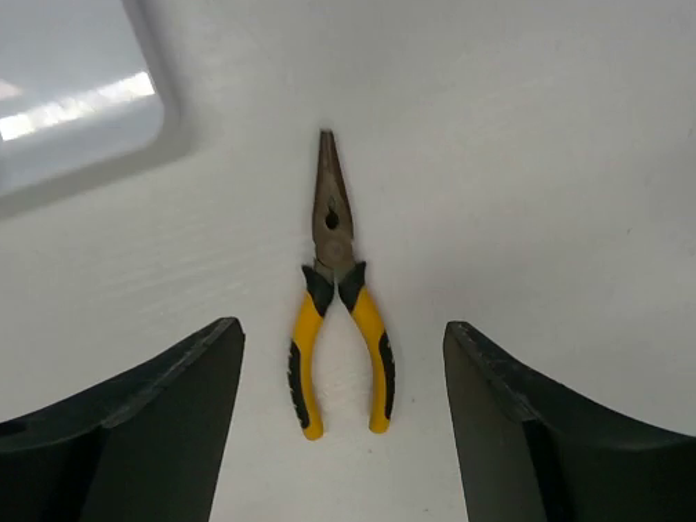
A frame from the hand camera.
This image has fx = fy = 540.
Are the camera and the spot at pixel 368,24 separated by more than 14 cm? yep
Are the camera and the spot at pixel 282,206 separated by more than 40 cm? nope
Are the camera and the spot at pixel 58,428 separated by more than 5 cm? yep
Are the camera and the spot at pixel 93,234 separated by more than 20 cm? yep
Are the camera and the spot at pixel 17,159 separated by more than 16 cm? yep
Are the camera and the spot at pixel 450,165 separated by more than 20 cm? yep
